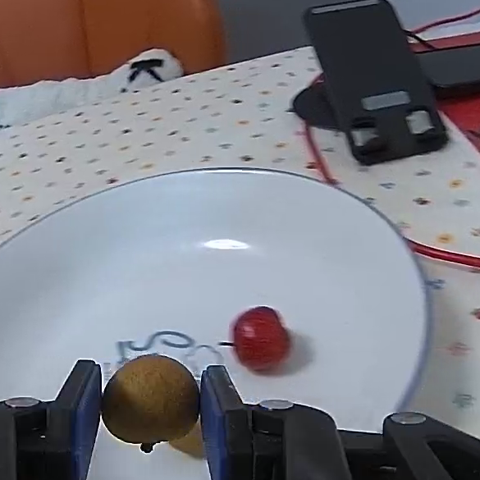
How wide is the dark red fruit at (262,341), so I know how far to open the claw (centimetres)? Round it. Around 2 cm, I'd say.
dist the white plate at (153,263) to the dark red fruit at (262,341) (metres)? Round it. 0.09 m or so.
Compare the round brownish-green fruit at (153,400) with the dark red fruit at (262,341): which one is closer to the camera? The round brownish-green fruit is closest.
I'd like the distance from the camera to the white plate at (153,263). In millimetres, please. 299 mm or so.
